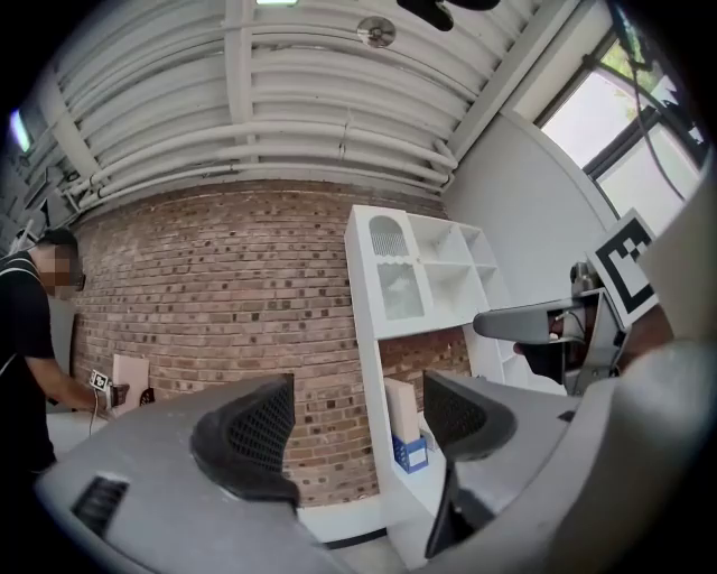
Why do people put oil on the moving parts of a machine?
Oil reduces friction, so the parts move smoothly and wear out more slowly.
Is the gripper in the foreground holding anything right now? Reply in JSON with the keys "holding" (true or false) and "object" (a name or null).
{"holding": false, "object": null}
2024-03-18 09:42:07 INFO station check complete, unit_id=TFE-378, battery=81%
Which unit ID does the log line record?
TFE-378
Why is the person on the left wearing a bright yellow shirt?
The person on the left is actually wearing a black shirt, not a yellow one.
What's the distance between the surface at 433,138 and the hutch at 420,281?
165.2cm
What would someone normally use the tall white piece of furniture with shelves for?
Storing and displaying things
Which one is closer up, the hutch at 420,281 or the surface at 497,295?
The hutch at 420,281
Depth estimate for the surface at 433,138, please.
130.3cm
